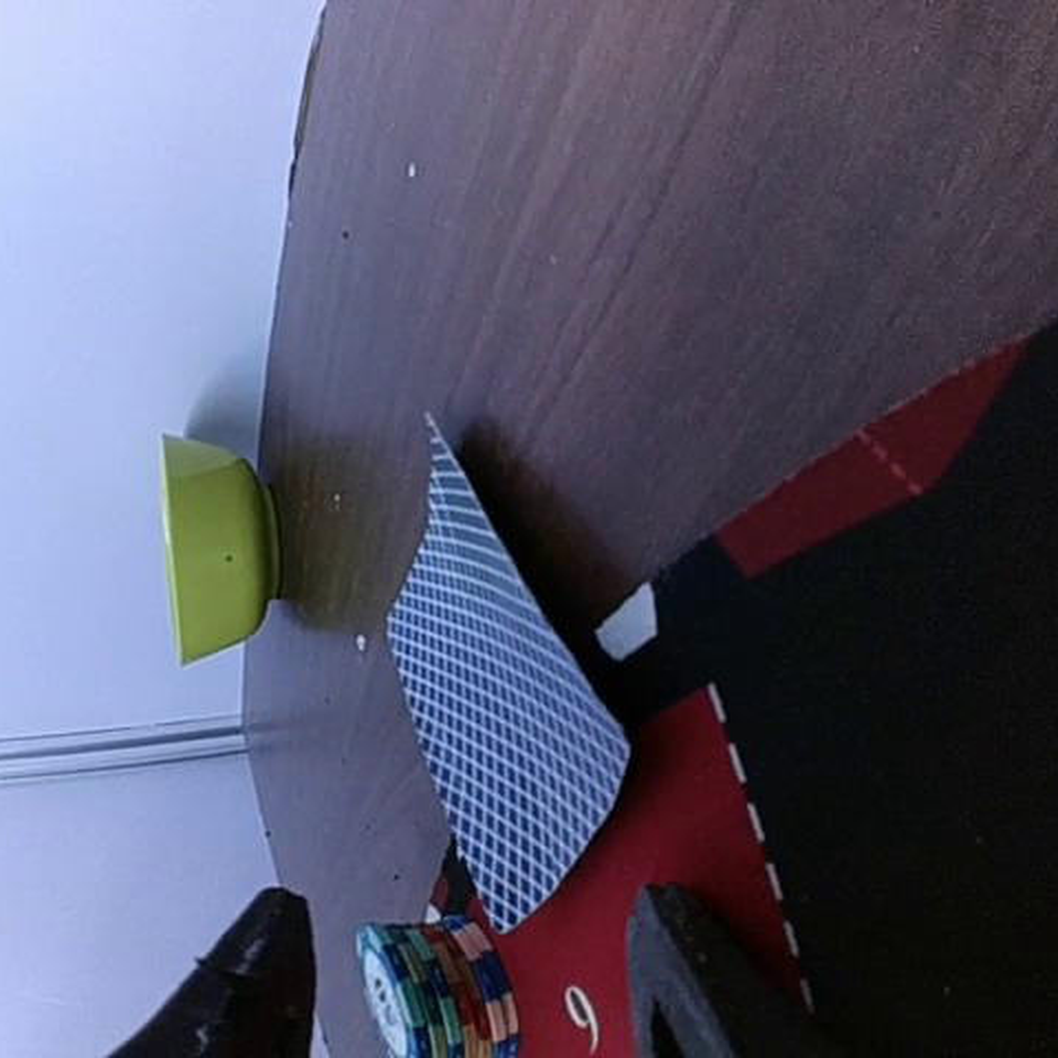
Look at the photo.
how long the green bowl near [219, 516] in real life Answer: 3.6in.
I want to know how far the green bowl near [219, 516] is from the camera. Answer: 12.3in.
